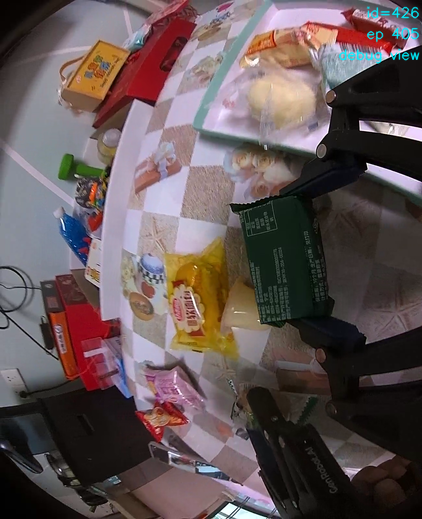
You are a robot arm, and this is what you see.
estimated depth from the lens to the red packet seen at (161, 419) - 224 millimeters
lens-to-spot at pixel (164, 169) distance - 230 millimeters
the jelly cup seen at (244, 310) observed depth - 147 millimeters
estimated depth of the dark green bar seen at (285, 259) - 101 millimeters
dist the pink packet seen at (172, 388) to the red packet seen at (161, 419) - 104 millimeters
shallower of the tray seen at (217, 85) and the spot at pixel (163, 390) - The tray seen at (217, 85)
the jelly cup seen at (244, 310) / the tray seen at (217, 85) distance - 231 millimeters
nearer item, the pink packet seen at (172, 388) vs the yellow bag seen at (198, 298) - The yellow bag
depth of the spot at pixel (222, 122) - 182 millimeters
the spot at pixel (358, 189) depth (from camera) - 121 millimeters
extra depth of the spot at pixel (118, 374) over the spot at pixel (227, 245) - 177 millimeters
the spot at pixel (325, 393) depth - 135 millimeters
